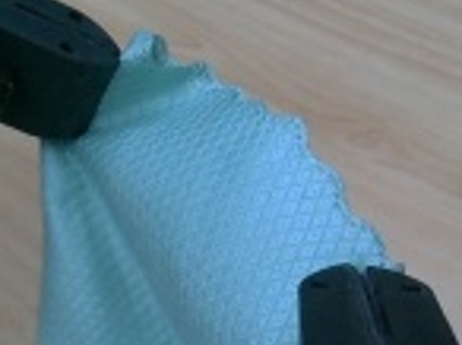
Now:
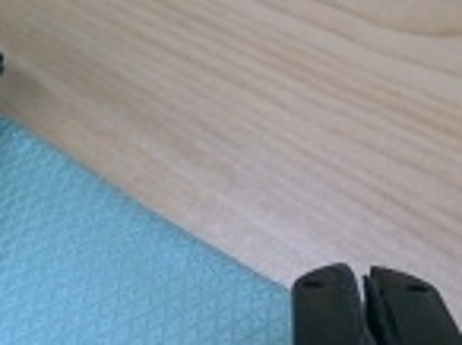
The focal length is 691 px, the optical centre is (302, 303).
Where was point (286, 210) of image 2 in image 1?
out of view
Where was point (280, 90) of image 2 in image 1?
out of view
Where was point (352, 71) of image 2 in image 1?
out of view
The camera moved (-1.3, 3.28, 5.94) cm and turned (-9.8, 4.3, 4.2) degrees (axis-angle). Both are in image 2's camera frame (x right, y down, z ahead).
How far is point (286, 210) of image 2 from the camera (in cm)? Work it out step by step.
Same point in image 1: out of view, so can't triangulate
Depth ≈ 14.2 cm
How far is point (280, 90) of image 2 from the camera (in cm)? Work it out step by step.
Same point in image 1: out of view, so can't triangulate
Depth ≈ 15.7 cm
